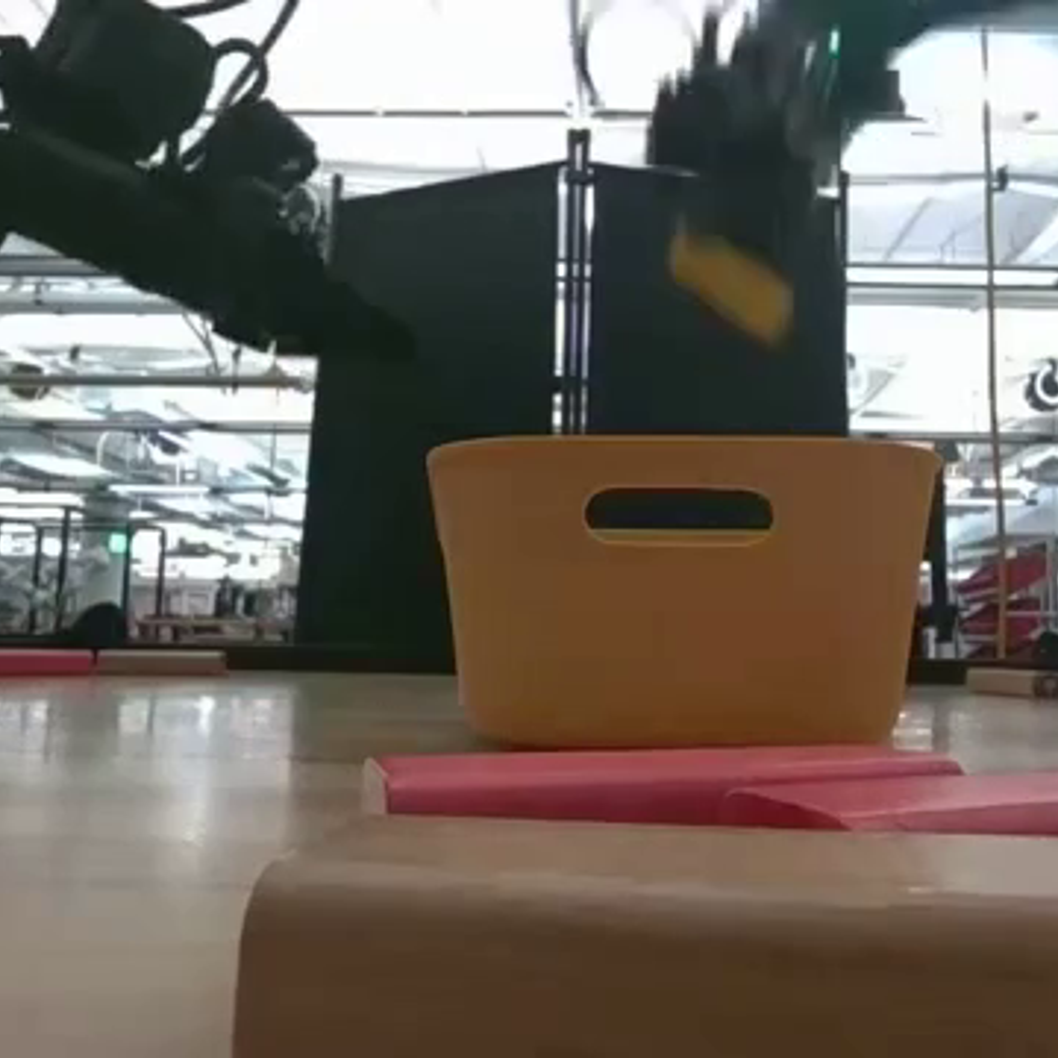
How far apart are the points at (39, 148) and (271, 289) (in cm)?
12.9
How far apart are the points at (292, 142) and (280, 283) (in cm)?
8.1
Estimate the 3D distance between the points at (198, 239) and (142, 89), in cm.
12.6
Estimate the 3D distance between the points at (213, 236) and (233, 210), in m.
0.014
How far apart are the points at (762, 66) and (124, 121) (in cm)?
33.1
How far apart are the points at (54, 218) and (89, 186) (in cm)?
2.3
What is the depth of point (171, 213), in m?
0.466
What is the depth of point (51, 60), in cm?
47.2
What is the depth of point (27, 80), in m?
0.456
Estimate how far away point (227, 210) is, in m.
0.410
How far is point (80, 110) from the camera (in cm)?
46.9
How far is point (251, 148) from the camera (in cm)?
47.4
